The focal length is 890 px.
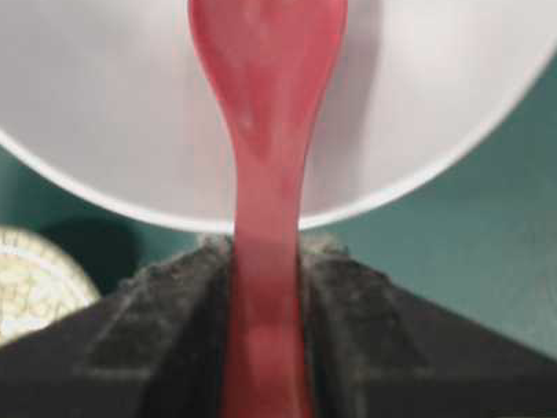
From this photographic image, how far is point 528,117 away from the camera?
244 mm

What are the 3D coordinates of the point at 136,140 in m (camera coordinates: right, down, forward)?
(-0.033, -0.016, 0.207)

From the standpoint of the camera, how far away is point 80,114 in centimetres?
20.6

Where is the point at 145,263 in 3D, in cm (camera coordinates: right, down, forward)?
(-4.2, 1.7, 27.9)

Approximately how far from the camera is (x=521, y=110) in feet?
0.800

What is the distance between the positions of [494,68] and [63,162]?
0.312 ft

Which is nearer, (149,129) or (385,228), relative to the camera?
(149,129)

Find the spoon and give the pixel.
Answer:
(270, 18)

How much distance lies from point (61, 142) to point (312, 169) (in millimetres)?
56

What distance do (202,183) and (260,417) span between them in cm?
6.7

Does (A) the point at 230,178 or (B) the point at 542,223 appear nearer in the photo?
(A) the point at 230,178

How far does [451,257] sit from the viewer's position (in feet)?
0.853

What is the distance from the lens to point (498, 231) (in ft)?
0.838

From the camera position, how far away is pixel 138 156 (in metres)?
0.205

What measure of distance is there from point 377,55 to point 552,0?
0.157 feet

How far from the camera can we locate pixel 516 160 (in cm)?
24.8

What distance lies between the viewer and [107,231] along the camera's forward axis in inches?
10.91

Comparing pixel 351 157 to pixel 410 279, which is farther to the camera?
pixel 410 279
